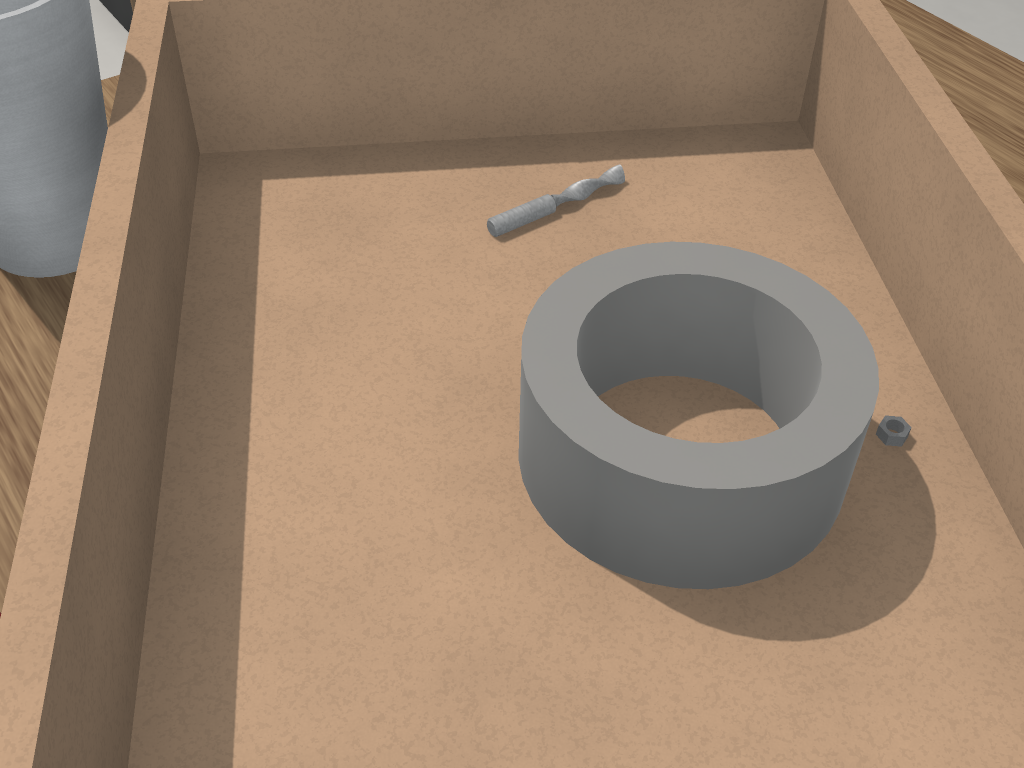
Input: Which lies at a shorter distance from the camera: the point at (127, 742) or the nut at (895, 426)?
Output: the point at (127, 742)
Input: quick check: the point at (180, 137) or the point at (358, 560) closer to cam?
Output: the point at (358, 560)
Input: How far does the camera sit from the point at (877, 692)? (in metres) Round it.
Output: 0.34 meters
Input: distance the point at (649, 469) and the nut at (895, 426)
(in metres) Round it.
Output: 0.12 meters
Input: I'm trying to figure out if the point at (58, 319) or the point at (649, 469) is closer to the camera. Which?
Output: the point at (649, 469)
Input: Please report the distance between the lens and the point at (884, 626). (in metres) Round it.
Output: 0.35 meters
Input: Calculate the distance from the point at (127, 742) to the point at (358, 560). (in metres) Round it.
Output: 0.09 meters
